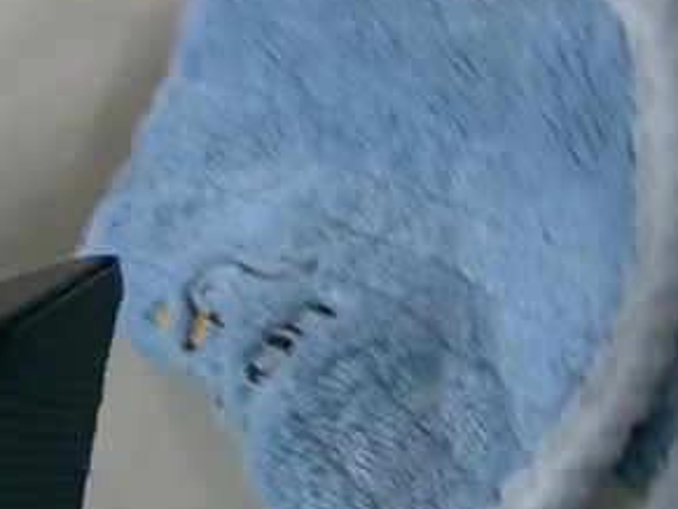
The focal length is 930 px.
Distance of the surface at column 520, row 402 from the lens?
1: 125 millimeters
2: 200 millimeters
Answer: 1
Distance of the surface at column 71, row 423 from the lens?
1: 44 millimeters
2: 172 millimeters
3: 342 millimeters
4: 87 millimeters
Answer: 4
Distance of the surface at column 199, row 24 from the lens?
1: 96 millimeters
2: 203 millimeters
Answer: 2
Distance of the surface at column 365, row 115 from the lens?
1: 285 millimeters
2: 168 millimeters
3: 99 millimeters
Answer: 2
